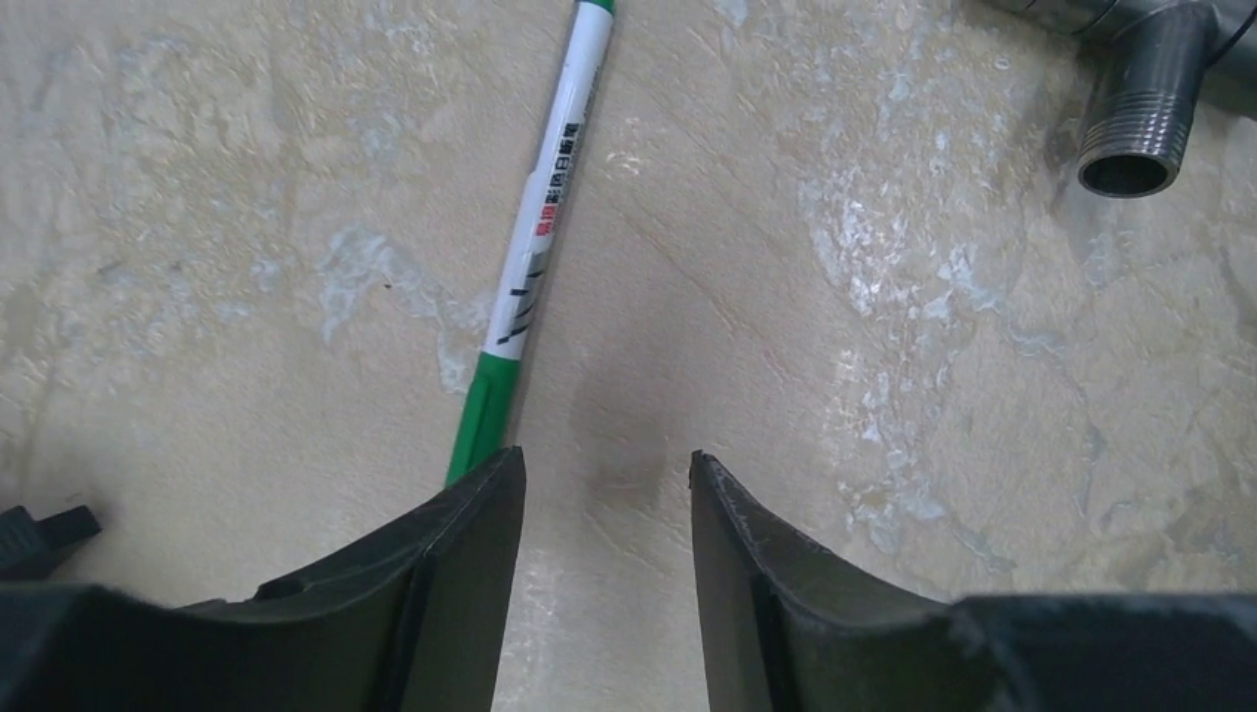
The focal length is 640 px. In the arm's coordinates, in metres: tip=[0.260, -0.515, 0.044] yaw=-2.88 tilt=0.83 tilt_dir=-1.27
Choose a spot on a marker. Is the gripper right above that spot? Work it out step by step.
Marker: pixel (543, 252)
Going straight down, the gripper lands at: (612, 448)
Error right in the image ≈ -0.018 m
Error up in the image ≈ 0.052 m
Image right, in the arm's axes = (cos(yaw), sin(yaw)) = (cos(-2.88), sin(-2.88)) = (-0.966, -0.259)
Image up, in the arm's axes = (-sin(yaw), cos(yaw)) = (0.259, -0.966)
Move = error right · image right + error up · image up = -0.018 · (-0.966, -0.259) + 0.052 · (0.259, -0.966) = (0.031, -0.046) m
New position = tip + move = (0.260, -0.515) + (0.031, -0.046) = (0.291, -0.561) m
Distance to move = √(0.031² + (-0.046)²) = 0.055 m
Lined up (within 0.02 m)? 0.055 ≥ 0.02, so no
